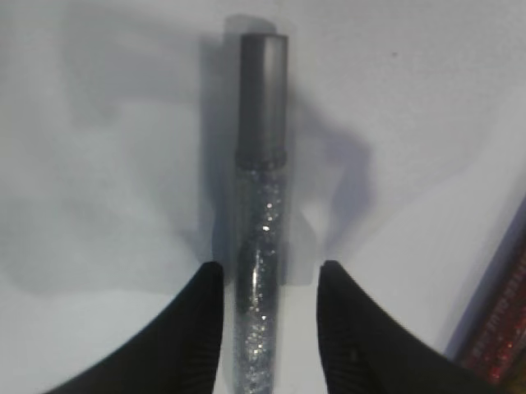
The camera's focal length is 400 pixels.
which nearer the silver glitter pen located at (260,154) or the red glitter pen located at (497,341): the silver glitter pen
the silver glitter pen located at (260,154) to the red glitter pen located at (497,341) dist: 0.105 m
